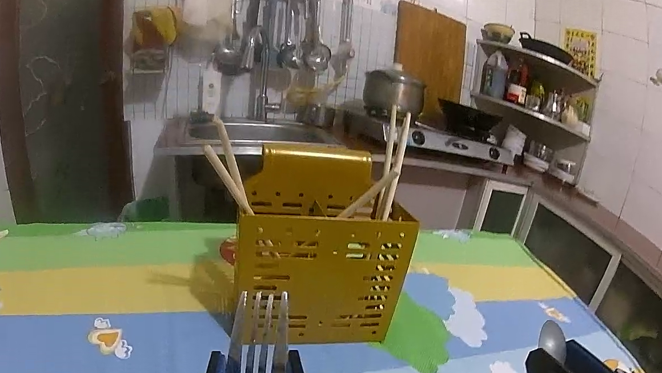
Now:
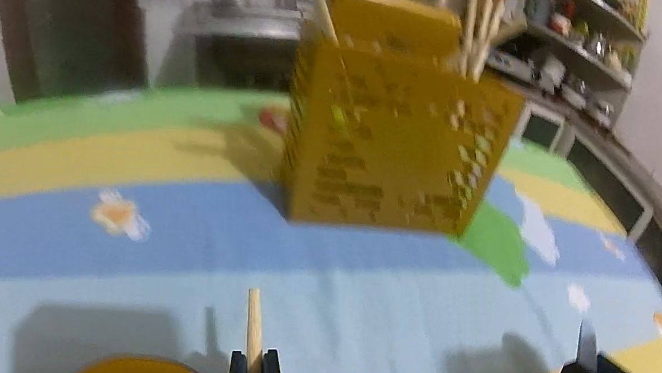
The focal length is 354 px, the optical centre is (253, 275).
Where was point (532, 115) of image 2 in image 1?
[494, 192]
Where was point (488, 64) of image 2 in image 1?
[446, 153]
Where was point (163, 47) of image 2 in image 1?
[146, 162]
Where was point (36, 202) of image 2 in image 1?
[44, 322]
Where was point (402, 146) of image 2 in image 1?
[316, 282]
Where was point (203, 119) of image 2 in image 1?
[174, 255]
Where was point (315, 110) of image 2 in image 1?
[244, 265]
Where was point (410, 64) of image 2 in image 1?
[313, 222]
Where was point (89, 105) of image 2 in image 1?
[82, 235]
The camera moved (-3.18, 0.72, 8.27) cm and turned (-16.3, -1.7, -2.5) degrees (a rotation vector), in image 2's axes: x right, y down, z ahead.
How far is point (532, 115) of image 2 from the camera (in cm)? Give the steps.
In image 1: (494, 192)
Lens distortion: too large to triangulate
Depth: about 92.3 cm
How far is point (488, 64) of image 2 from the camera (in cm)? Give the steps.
In image 1: (446, 153)
Lens distortion: too large to triangulate
Depth: about 84.6 cm
